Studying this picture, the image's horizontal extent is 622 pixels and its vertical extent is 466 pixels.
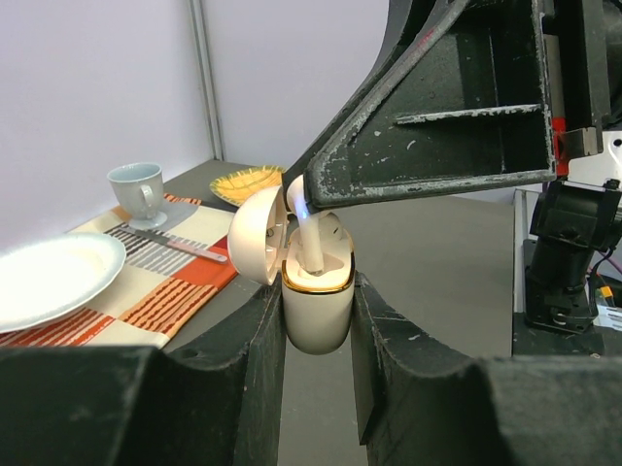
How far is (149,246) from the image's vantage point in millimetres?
603

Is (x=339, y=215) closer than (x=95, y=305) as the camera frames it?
No

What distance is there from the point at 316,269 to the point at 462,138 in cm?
6.6

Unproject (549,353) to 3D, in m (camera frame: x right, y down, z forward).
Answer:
(0.249, 0.128, 0.401)

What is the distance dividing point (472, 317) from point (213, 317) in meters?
0.31

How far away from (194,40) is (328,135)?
89.3cm

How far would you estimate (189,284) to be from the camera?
511mm

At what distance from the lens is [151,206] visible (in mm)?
624

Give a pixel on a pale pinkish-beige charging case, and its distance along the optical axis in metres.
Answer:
(317, 311), 0.109 metres

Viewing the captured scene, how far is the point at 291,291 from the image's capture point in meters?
0.11

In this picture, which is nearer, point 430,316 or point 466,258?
point 430,316

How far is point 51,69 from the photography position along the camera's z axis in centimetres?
61.0

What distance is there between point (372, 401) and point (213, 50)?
3.158 ft

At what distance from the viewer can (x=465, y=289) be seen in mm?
499

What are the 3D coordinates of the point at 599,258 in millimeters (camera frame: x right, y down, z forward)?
(402, 36, 533)

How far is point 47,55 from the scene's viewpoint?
60.2 cm

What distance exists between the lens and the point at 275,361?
0.10 m

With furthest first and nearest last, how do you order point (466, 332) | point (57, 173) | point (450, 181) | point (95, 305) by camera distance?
point (57, 173)
point (95, 305)
point (466, 332)
point (450, 181)
